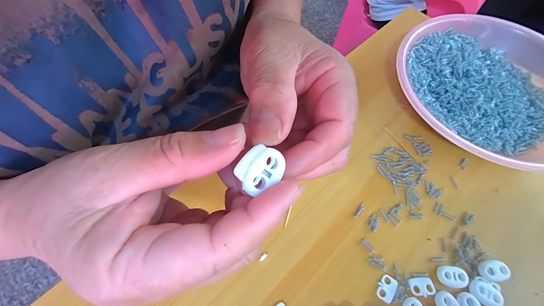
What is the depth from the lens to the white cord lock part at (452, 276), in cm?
18.4
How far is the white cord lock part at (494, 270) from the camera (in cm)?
18.6
